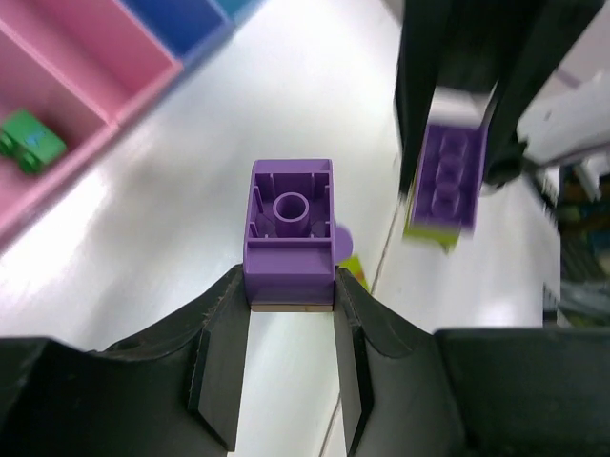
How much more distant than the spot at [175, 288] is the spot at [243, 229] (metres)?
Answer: around 0.055 meters
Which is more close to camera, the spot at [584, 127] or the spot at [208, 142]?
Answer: the spot at [208, 142]
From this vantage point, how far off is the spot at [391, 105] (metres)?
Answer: around 0.596 meters
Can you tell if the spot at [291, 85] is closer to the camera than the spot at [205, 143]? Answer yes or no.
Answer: no
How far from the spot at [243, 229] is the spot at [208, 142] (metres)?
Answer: around 0.091 meters
